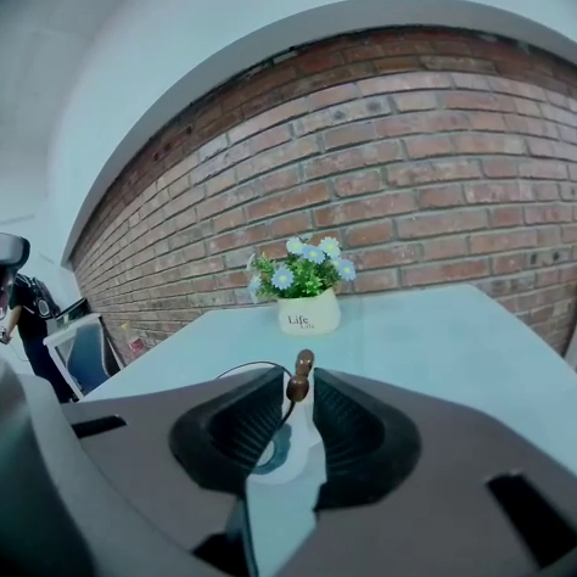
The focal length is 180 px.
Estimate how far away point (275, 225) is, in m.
0.466
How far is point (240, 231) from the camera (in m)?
0.503
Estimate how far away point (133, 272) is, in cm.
76.7
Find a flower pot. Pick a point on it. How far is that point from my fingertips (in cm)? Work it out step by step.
Where the fingertips would meet: at (285, 368), depth ≈ 10.7 cm
Flower pot: at (302, 315), depth ≈ 32.5 cm
Ahead = object depth − fingertip depth = 32.5 − 10.7 = 21.8 cm
Right of the fingertips ≈ 1.8 cm
Down from the fingertips ≈ 0.8 cm
Straight-line distance = √(ahead² + right² + down²) = √(21.8² + 1.8² + 0.8²) = 21.9 cm
